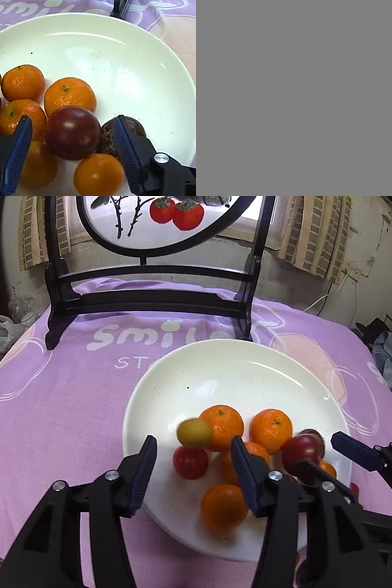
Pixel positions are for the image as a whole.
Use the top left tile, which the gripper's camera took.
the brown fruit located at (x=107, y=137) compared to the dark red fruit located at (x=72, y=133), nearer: the dark red fruit
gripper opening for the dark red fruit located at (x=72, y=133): 4cm
